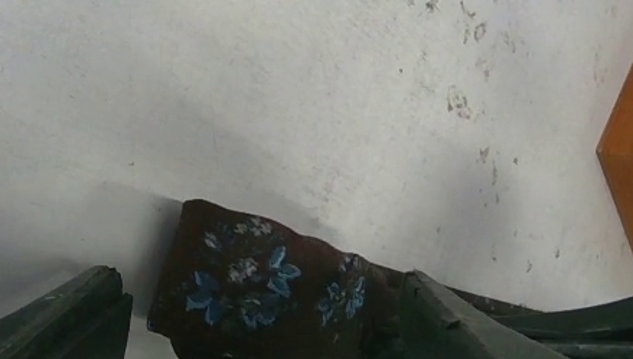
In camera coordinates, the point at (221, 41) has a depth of 175 millimetres.
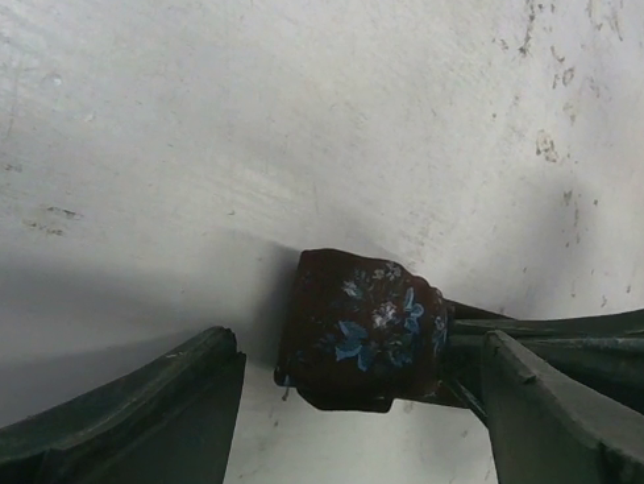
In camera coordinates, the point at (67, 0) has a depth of 116 millimetres.
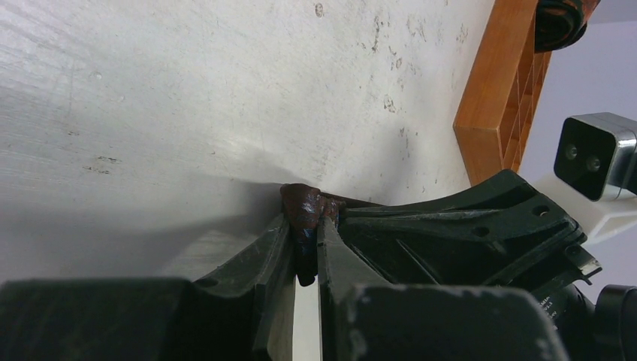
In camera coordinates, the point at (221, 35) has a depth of 128 millimetres.
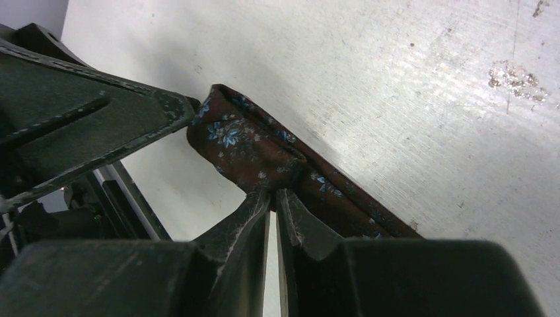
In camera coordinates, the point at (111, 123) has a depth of 126 millimetres.
